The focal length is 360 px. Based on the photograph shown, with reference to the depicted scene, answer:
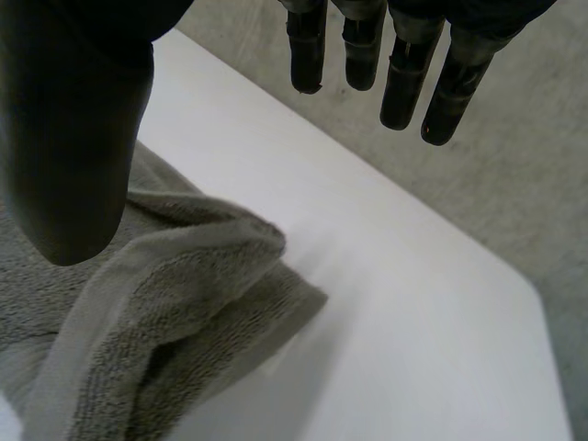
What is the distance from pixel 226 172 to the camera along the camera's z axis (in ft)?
1.414

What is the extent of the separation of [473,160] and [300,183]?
286mm

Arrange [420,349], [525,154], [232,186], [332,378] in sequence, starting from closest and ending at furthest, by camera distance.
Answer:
[332,378], [420,349], [232,186], [525,154]

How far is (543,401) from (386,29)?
0.520 m

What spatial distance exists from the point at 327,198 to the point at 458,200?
0.255 metres

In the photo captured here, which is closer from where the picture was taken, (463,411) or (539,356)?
(463,411)

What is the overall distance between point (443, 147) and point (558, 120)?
151 millimetres

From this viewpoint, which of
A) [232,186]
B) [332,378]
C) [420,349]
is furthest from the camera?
[232,186]

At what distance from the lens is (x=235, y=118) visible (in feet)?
1.788

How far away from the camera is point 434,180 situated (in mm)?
598

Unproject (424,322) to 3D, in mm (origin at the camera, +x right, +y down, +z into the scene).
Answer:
(131, 103, 355)

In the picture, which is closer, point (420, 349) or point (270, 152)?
point (420, 349)

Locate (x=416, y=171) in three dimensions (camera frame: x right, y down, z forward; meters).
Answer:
(0.211, -0.077, 0.606)

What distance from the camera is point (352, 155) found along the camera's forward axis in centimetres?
63.1

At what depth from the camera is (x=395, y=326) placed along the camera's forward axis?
0.329 metres

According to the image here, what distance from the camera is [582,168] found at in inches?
19.75

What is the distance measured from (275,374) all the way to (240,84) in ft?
1.772

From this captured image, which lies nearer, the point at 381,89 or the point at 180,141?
the point at 180,141

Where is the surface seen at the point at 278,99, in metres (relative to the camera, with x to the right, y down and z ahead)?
(-0.022, -0.219, 0.671)

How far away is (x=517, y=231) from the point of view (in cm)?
56.8

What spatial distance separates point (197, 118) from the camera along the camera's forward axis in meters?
0.497

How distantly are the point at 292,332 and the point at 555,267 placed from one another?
50.9cm

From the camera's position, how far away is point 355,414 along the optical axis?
0.242 metres
